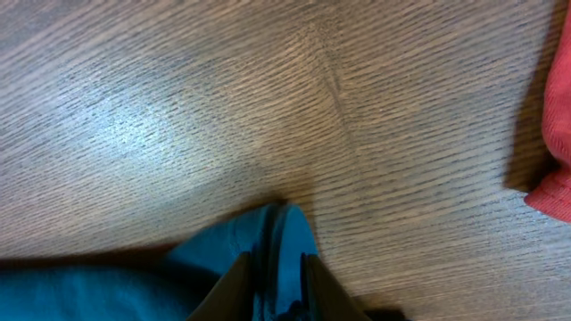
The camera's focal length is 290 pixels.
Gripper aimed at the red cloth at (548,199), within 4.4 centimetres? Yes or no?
no
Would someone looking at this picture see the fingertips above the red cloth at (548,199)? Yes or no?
no
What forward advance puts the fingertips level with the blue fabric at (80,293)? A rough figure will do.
approximately 5 centimetres
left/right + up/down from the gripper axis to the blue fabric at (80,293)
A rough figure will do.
left by 13 centimetres / down by 8 centimetres
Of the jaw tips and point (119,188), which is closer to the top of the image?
point (119,188)
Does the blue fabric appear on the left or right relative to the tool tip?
left
